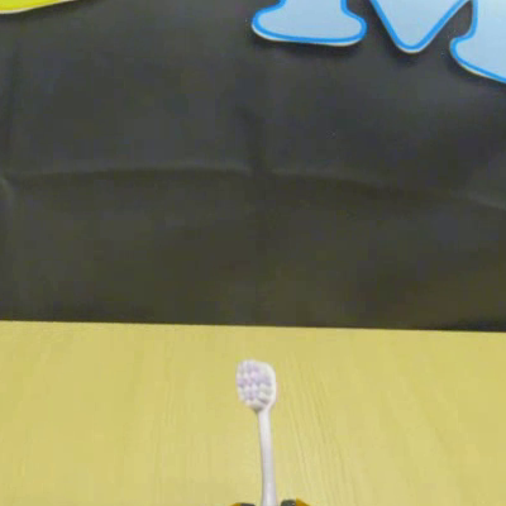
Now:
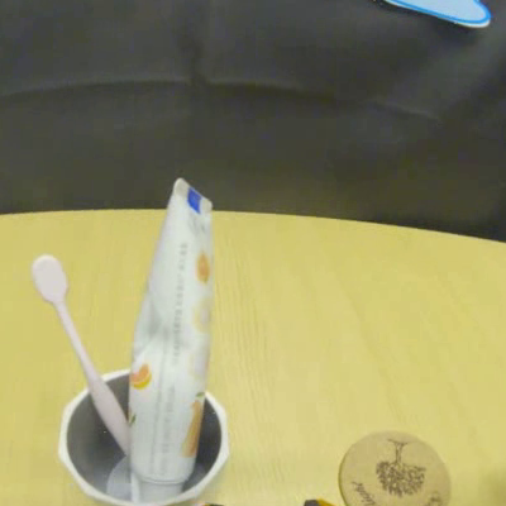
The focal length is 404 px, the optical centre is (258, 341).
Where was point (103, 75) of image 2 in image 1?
[151, 158]
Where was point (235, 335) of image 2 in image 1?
[328, 491]
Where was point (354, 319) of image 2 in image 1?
[447, 457]
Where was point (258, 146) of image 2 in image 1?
[328, 246]
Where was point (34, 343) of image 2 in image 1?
[98, 500]
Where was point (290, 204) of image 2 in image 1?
[360, 309]
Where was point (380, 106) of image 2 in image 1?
[454, 198]
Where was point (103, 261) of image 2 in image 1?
[166, 391]
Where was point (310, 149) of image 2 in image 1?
[383, 249]
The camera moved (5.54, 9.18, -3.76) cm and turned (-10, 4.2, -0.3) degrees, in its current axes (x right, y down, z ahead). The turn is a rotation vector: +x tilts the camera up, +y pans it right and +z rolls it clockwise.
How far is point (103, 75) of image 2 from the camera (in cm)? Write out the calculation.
Same point in image 1: (151, 158)
Lens distortion: too large to triangulate
Depth ≈ 41.6 cm
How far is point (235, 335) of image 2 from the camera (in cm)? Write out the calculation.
Same point in image 1: (328, 491)
Lens distortion: too large to triangulate
Depth ≈ 37.8 cm
